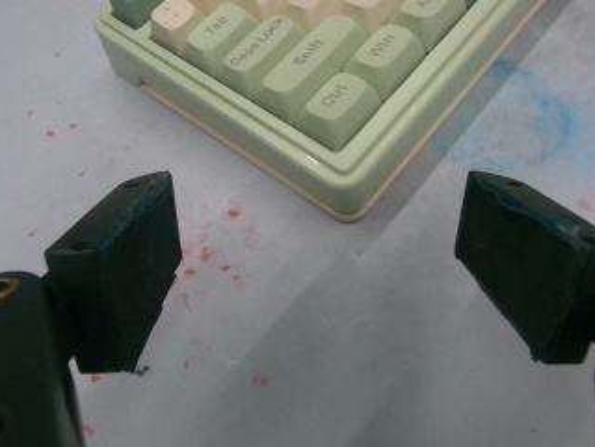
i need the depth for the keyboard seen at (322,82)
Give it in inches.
5.1 inches
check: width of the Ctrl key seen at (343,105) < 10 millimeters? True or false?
false
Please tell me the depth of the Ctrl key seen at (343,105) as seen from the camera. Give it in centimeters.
11.9 centimeters
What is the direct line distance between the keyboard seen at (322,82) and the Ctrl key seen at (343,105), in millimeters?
16 millimeters
